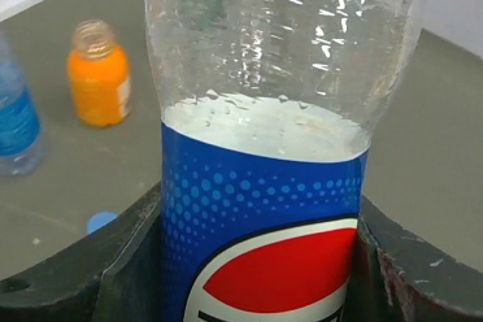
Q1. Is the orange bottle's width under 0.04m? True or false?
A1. false

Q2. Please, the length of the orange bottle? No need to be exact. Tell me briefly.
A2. close to 0.12m

